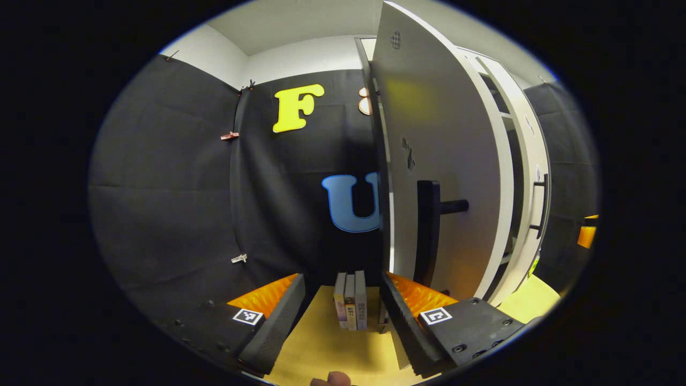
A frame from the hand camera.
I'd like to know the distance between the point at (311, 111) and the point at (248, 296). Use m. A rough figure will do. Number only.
0.92
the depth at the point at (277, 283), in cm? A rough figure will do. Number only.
11
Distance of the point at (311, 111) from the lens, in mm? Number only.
791
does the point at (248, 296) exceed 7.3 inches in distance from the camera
no
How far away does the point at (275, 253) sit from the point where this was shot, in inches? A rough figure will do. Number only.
32
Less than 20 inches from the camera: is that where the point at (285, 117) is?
no
